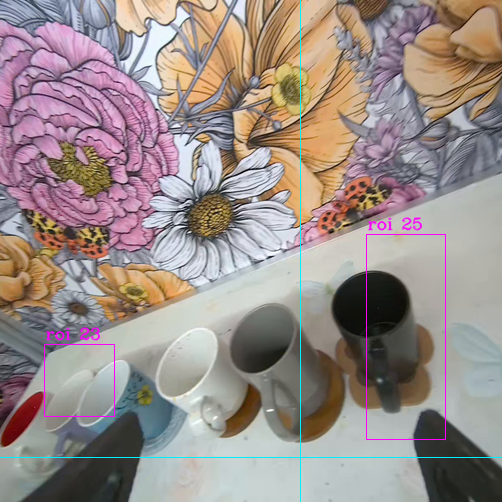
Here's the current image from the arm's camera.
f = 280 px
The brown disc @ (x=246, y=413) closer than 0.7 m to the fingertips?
yep
